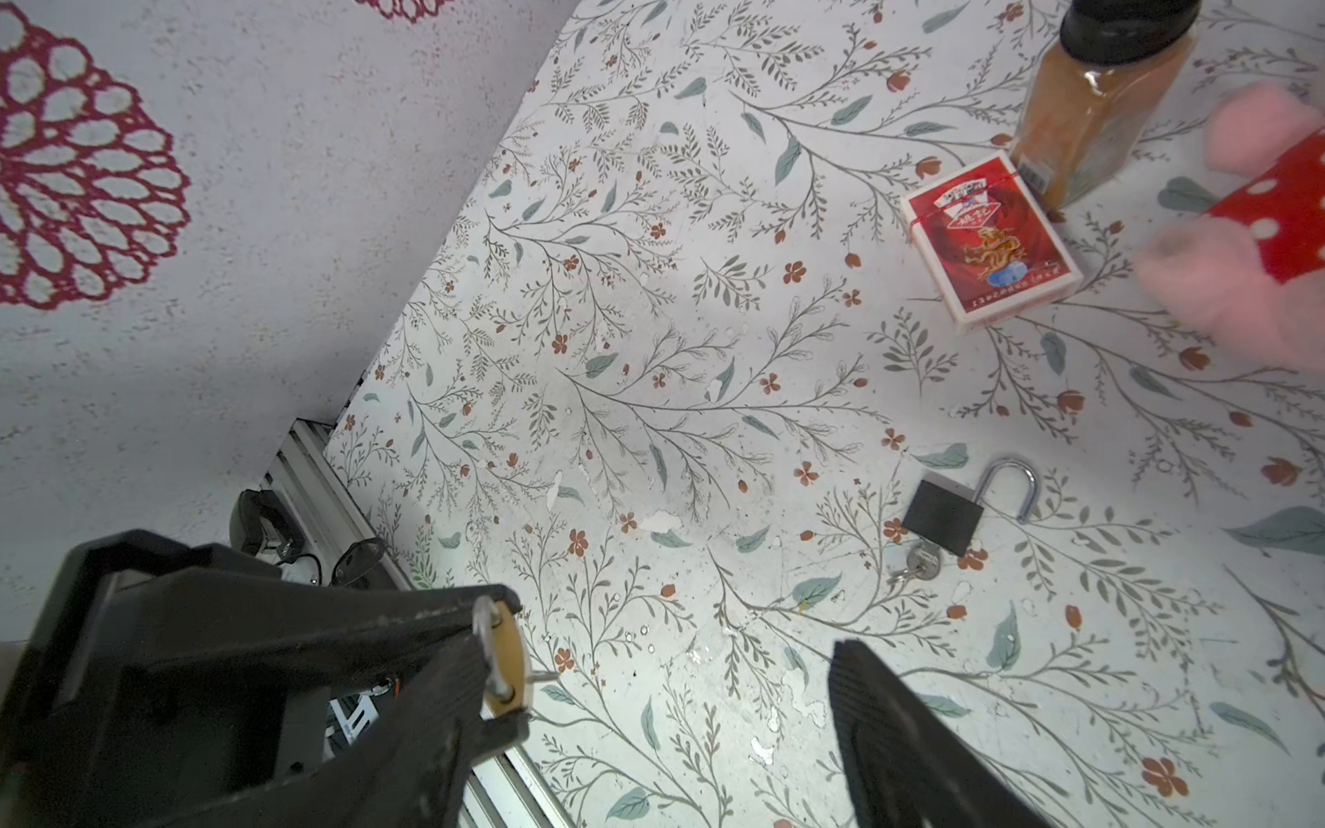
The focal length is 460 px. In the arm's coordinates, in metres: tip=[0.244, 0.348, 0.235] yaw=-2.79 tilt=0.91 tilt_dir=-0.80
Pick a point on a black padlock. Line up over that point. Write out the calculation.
Black padlock: pixel (940, 519)
Spot straight below the gripper: (821, 608)
Offset right in the picture ≈ 0.069 m
Offset up in the picture ≈ 0.044 m
Picture right, in the arm's axes = (cos(yaw), sin(yaw)) = (cos(-2.79), sin(-2.79)) = (-0.939, -0.344)
Picture up, in the arm's axes = (-sin(yaw), cos(yaw)) = (0.344, -0.939)
Move = offset right * picture right + offset up * picture up = 0.069 * (-0.939, -0.344) + 0.044 * (0.344, -0.939) = (-0.050, -0.065) m
New position = tip + move = (0.244, 0.348) + (-0.050, -0.065) = (0.194, 0.283) m
Length of the move = sqrt((-0.050)^2 + (-0.065)^2) = 0.082 m
Lined up already (within 0.02 m)? 0.082 >= 0.02, so no
